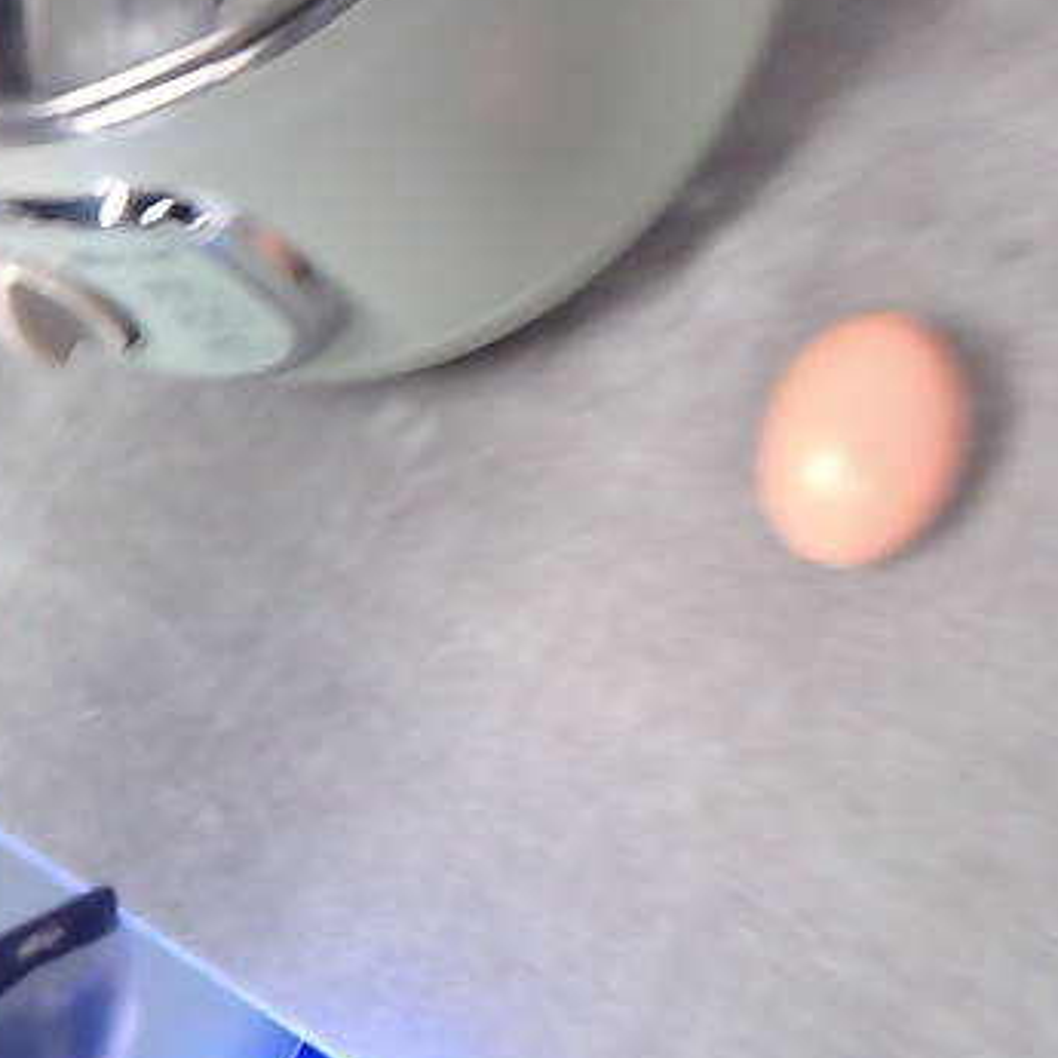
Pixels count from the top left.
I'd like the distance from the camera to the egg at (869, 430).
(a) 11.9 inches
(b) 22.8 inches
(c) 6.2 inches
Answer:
a
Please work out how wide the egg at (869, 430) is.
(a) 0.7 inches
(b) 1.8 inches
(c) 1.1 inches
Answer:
b
